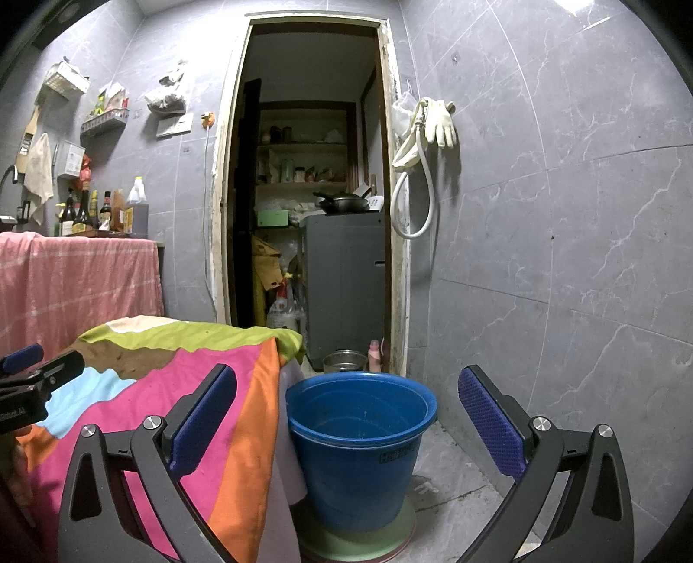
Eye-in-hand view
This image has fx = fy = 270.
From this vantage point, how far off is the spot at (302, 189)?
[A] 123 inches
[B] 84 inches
[B]
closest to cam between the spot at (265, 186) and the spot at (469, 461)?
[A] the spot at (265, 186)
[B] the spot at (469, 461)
[B]
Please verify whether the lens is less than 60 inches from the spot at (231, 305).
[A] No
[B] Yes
[B]
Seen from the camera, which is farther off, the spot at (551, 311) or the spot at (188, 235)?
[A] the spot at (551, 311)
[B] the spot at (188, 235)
[B]
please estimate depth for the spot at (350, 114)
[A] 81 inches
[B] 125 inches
[A]
